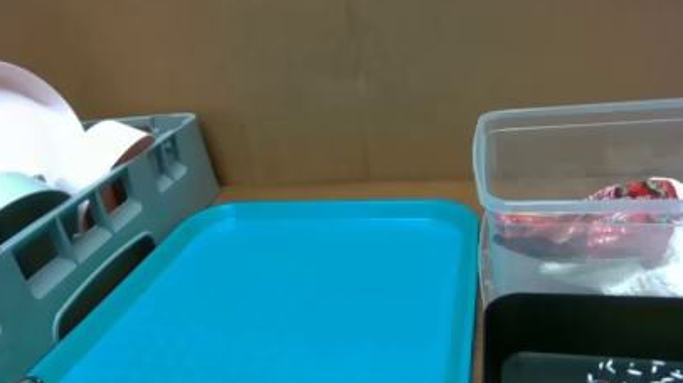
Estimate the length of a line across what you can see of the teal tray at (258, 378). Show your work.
Physical span ≈ 30.3 cm
Edges: (47, 357), (470, 357)
Span in pixels = 470 - 47 = 423 px
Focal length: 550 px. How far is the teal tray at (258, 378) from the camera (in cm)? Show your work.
Distance from the camera = focal length * physical span / span in pixels = 550 * 30.3 / 423 = 39.4 cm
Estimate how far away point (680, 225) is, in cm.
30.0
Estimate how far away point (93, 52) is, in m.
0.67
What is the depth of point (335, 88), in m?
0.61
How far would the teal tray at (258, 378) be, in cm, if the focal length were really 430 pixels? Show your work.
Distance from the camera = focal length * physical span / span in pixels = 430 * 30.3 / 423 = 30.8 cm
